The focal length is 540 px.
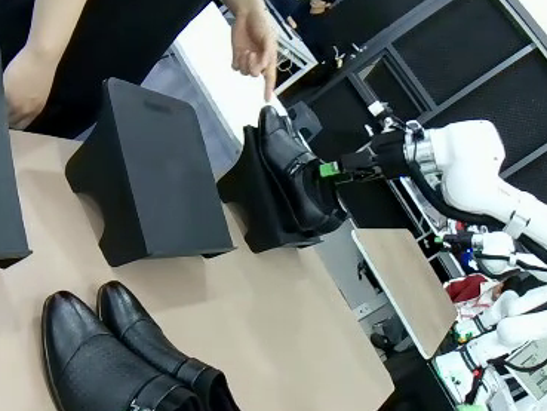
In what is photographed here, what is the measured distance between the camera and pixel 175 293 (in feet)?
2.411

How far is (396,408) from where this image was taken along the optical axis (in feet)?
6.477

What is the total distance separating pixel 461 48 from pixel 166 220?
13.772 feet

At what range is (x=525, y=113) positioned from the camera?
4026mm

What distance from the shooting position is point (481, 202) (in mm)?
858

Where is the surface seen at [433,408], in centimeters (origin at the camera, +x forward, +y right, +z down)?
(188.7, 61.2, 76.9)

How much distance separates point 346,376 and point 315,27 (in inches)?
168.96

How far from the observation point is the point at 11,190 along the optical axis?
482 mm

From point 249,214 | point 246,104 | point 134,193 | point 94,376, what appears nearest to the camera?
point 94,376

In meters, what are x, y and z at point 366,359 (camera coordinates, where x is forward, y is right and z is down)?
(1.132, 0.204, 0.336)

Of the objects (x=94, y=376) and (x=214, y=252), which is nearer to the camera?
(x=94, y=376)

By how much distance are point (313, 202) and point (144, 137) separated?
1.317 ft

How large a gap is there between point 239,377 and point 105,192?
0.315m

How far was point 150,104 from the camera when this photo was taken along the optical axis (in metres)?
0.754

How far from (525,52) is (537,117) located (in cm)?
55.8

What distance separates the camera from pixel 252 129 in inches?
41.34

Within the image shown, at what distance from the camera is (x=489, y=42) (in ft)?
13.588

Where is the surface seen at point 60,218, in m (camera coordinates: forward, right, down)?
(0.631, -0.264, 0.011)

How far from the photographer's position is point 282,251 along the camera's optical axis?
3.685 feet

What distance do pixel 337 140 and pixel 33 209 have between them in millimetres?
4388

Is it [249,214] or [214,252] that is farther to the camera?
[249,214]

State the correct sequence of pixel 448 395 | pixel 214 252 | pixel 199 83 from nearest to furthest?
pixel 214 252, pixel 199 83, pixel 448 395
